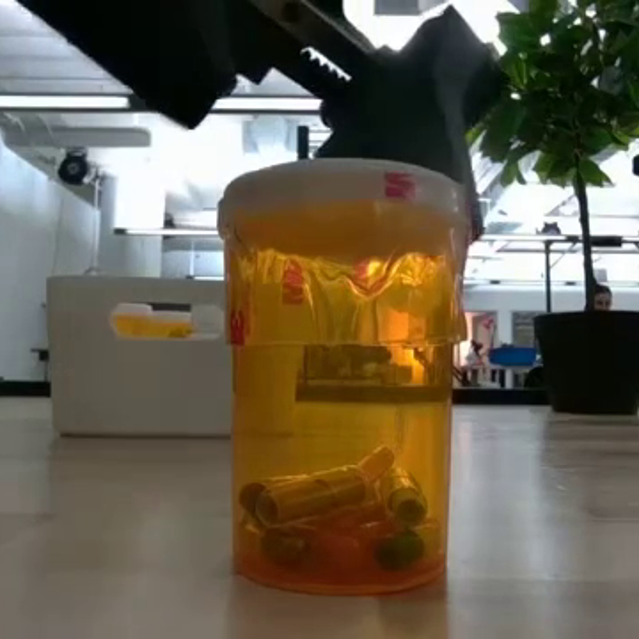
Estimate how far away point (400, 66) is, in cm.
18.3
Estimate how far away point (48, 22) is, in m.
0.107
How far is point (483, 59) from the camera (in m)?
0.179
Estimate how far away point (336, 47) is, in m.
0.175
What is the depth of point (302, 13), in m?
0.164
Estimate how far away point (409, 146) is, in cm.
16.4
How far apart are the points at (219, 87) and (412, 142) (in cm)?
8.7
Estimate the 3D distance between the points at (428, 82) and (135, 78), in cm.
9.7
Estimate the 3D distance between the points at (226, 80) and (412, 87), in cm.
9.9
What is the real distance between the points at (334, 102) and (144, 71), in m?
0.115
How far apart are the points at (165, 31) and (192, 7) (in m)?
0.006
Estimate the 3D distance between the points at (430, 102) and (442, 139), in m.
0.016
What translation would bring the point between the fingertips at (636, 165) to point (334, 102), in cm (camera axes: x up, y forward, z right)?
-4.3, -24.6, -23.4
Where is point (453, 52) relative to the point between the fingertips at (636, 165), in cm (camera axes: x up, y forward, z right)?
-4.0, -27.6, -19.9
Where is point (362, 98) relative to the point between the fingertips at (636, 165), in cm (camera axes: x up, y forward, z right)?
-4.6, -25.6, -22.4
